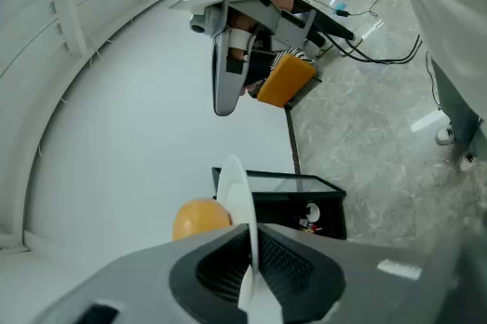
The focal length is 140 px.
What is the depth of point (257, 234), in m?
0.076
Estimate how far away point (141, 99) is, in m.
1.126
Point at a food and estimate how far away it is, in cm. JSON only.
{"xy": [199, 219], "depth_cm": 12.2}
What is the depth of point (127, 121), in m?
1.023
